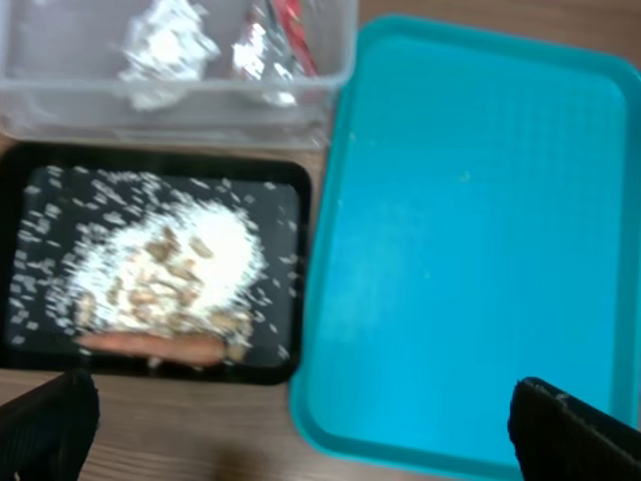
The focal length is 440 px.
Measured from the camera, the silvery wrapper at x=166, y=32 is 14.8 inches away.
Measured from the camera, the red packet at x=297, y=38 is 15.8 inches away.
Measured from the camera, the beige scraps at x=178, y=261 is 15.0 inches away.
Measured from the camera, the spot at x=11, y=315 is 14.4 inches away.
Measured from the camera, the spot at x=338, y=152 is 16.1 inches away.
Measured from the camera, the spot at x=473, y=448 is 15.0 inches away.
